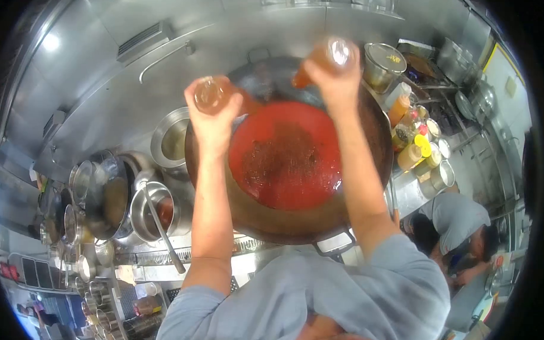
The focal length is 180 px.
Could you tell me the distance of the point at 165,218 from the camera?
0.75 m

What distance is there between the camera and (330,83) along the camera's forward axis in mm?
248

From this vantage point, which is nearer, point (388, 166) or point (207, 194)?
point (207, 194)

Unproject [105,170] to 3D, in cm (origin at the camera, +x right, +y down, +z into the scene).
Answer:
(-91.0, -0.3, 69.5)

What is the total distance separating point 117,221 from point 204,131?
796mm

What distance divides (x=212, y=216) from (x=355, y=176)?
271 mm

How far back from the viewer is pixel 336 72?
0.23 meters

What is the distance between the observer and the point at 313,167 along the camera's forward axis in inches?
24.13

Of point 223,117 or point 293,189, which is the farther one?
point 293,189

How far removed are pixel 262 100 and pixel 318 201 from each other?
0.44 m

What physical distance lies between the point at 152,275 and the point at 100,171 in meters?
0.65

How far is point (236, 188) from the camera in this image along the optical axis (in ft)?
1.95

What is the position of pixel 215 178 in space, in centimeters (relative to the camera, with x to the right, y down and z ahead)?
(-10.3, 1.6, 32.1)

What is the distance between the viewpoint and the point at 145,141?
104.0 cm

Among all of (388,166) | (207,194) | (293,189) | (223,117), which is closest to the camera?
(223,117)

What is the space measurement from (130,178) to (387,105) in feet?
4.37

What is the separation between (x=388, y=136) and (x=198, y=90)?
22.08 inches

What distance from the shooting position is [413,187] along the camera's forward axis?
0.66m

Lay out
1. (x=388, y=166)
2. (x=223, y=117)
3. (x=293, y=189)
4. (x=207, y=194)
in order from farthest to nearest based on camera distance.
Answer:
(x=293, y=189)
(x=388, y=166)
(x=207, y=194)
(x=223, y=117)

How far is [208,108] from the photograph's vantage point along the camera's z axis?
0.859 feet

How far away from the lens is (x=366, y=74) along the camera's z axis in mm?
830

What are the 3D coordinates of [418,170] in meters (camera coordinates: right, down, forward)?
(0.719, -0.003, 0.682)
